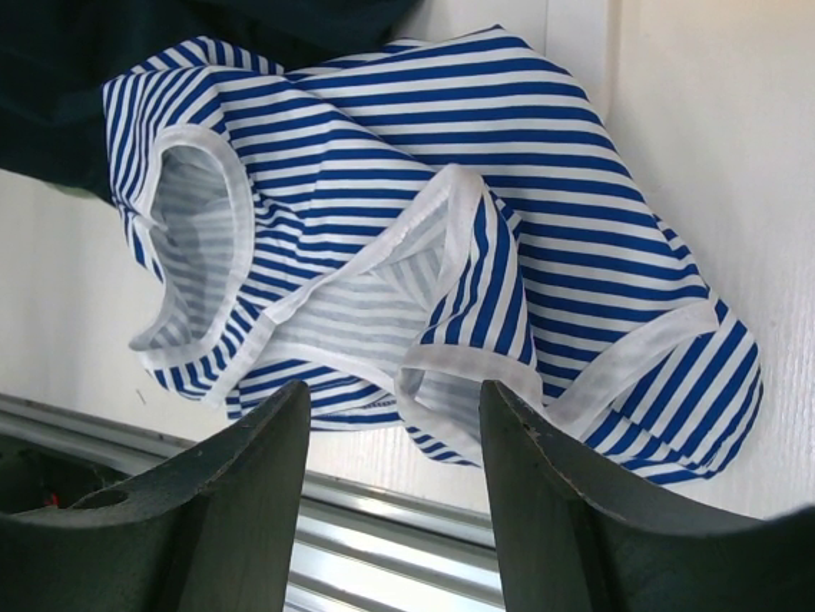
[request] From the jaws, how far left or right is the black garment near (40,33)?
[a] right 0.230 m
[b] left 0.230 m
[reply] b
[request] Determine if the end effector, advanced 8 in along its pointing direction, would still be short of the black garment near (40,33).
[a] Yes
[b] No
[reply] a
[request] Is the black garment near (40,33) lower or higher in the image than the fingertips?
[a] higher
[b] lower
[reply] a
